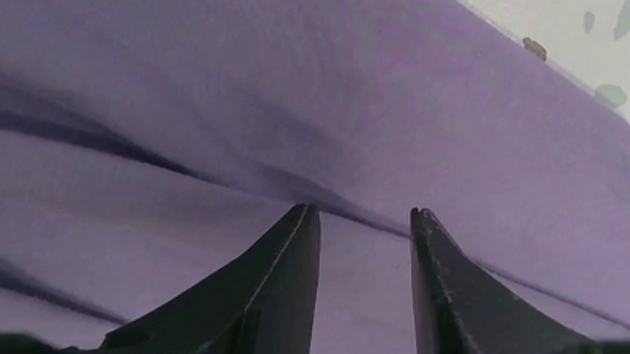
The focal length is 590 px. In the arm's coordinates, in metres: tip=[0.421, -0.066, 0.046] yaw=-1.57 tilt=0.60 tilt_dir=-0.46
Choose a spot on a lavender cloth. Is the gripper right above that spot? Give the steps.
Lavender cloth: pixel (160, 54)
Where the gripper would land: (335, 168)
Offset right in the picture ≈ -0.045 m
Offset up in the picture ≈ 0.038 m
Picture right, in the arm's axes = (cos(yaw), sin(yaw)) = (cos(-1.57), sin(-1.57)) = (0.001, -1.000)
Picture up, in the arm's axes = (-sin(yaw), cos(yaw)) = (1.000, 0.001)
Move = offset right · picture right + offset up · picture up = -0.045 · (0.001, -1.000) + 0.038 · (1.000, 0.001) = (0.038, 0.045) m
Target = tip + move = (0.421, -0.066) + (0.038, 0.045) = (0.459, -0.021) m
Distance to move = √(0.038² + 0.045²) = 0.059 m
Lined up (within 0.02 m)? 0.059 ≥ 0.02, so no
